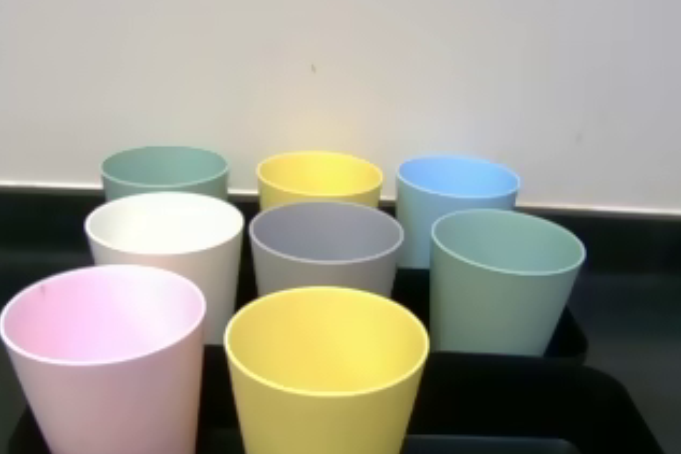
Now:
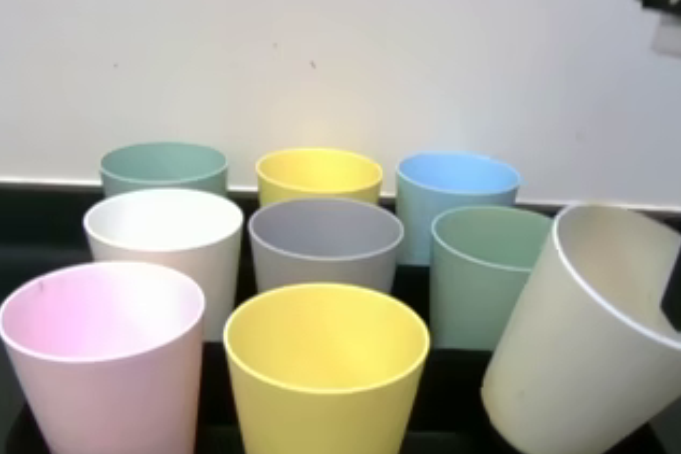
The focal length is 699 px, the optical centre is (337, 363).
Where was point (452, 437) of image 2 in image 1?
[452, 440]
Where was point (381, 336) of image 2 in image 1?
[381, 340]
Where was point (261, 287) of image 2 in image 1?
[261, 290]
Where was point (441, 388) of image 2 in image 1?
[441, 391]
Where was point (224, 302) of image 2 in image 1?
[225, 305]
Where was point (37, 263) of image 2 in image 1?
[39, 267]
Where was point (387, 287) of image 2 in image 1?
[387, 290]
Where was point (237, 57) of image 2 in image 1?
[237, 61]
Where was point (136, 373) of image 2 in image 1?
[137, 376]
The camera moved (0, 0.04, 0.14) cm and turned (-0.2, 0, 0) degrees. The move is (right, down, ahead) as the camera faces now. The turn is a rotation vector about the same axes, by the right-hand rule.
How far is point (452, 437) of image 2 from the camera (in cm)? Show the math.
In image 1: (452, 440)
Lens distortion: small
Corrected for the turn = (452, 440) rotated by (0.2, 0, 0) degrees = (452, 438)
Parallax in y = 438 − 437 = 1 px, too small to triangulate
Estimated depth ≈ 33.9 cm
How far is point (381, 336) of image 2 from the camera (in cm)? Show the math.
In image 1: (381, 340)
Lens distortion: small
Corrected for the turn = (381, 340) rotated by (0.2, 0, 0) degrees = (381, 338)
Parallax in y = 338 − 336 = 2 px, too small to triangulate
Estimated depth ≈ 28.1 cm
